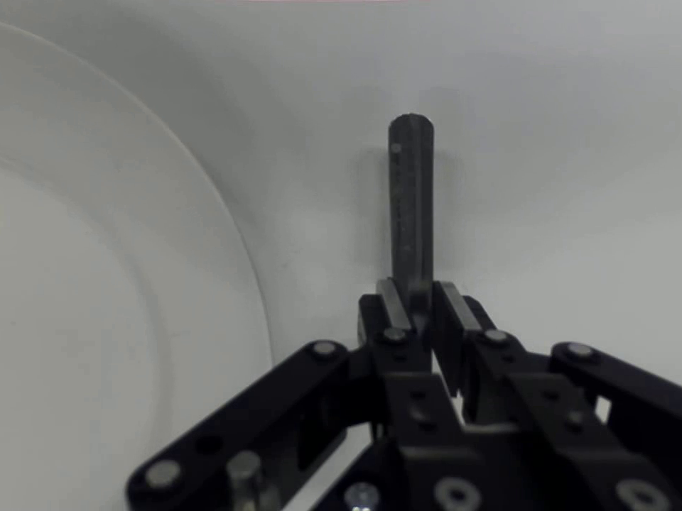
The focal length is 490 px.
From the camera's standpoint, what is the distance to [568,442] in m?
0.08

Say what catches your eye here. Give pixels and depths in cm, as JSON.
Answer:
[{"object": "dark handle", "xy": [412, 199], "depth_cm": 16.7}]

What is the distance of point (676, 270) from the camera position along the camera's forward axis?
186mm

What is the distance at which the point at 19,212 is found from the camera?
17.4 cm

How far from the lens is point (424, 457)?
3.06 inches

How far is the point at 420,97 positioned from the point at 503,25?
0.129 ft

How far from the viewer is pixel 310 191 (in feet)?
0.60

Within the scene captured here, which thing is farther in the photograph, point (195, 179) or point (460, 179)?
point (460, 179)

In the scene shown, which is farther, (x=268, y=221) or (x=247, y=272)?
(x=268, y=221)

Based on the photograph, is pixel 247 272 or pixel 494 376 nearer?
pixel 494 376

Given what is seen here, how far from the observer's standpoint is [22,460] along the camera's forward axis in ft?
0.59

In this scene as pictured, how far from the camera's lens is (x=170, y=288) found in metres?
0.17

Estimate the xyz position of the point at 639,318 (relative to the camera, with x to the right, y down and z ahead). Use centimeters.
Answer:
(11.1, 2.4, 18.7)

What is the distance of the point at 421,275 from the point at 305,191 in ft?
0.18

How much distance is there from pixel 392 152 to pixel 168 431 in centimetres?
13.0

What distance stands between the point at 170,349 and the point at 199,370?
1.4 cm

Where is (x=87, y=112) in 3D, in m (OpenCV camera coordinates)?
(-0.085, -0.048, 0.159)

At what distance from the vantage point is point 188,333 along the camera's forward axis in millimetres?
172
